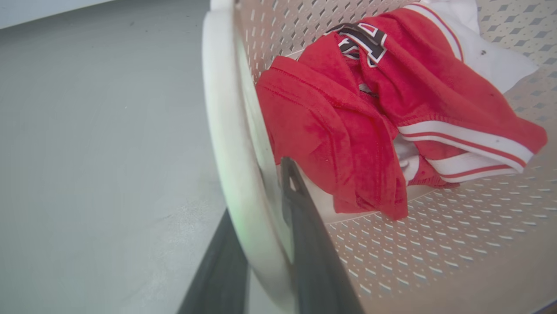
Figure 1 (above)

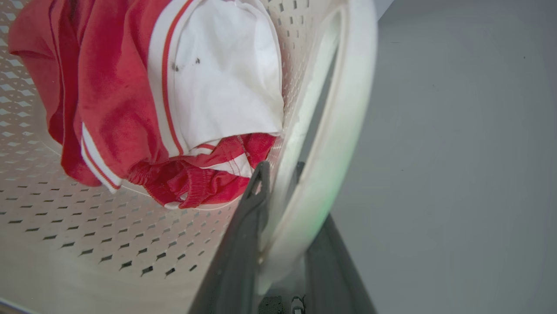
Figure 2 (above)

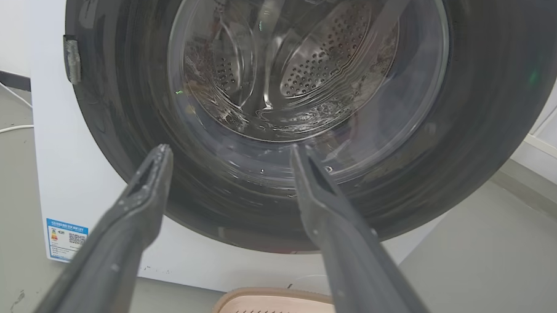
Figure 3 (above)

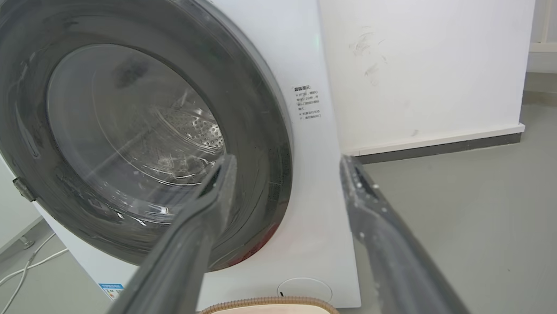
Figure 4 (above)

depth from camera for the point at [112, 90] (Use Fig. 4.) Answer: 41.4 cm
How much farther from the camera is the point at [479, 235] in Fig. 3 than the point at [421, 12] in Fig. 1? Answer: 92.6 cm
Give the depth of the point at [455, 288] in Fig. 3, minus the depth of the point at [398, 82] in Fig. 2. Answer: 47.0 cm
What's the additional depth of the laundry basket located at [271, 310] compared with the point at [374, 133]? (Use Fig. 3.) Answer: 10.8 cm
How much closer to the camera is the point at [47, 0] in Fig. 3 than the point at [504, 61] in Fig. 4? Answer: 51.0 cm
